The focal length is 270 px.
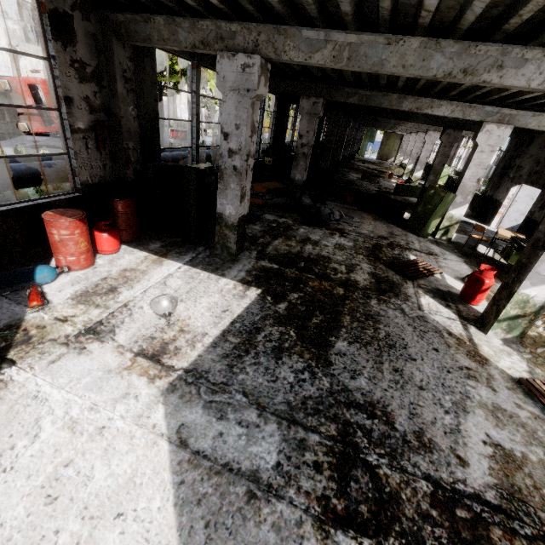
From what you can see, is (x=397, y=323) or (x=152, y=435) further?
(x=397, y=323)

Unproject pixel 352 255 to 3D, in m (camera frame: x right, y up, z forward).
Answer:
(2.30, 0.47, 7.79)

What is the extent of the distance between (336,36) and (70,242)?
559 cm

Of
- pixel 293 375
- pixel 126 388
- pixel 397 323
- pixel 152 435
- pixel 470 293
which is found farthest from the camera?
pixel 470 293

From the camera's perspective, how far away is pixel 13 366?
3.30 metres

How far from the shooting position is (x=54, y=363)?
342 centimetres

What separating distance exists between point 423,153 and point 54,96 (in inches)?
831

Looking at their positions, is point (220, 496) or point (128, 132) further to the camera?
point (128, 132)

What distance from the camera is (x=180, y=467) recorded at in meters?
2.63

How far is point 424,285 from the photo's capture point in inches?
268

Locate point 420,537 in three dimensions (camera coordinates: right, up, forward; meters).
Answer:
(1.32, -2.37, 2.44)

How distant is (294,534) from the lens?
91.8 inches

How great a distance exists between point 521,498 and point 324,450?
2076mm

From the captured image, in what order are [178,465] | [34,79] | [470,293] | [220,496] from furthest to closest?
[34,79]
[470,293]
[178,465]
[220,496]

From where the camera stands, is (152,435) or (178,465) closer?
(178,465)

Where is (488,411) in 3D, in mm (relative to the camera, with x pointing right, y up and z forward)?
(2969, -1915, 3748)

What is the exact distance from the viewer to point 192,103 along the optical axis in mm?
8609

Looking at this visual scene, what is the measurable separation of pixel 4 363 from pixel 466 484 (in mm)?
5450

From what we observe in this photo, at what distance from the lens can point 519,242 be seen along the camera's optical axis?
7555mm

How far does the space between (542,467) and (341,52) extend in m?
6.20

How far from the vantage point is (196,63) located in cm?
809

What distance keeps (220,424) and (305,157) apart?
10.0 meters

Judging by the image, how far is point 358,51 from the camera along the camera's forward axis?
13.8 feet
